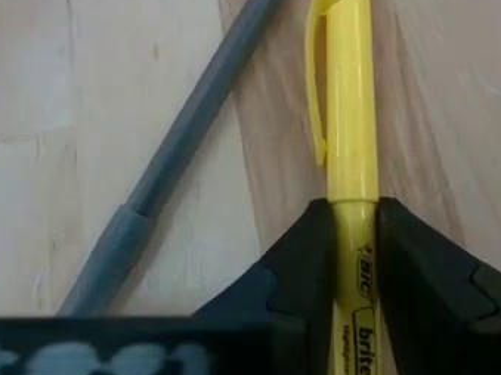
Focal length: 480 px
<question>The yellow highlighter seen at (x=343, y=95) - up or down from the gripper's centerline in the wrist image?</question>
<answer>Up.</answer>
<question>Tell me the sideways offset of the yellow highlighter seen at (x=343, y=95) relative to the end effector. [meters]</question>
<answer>Left by 0.004 m.</answer>
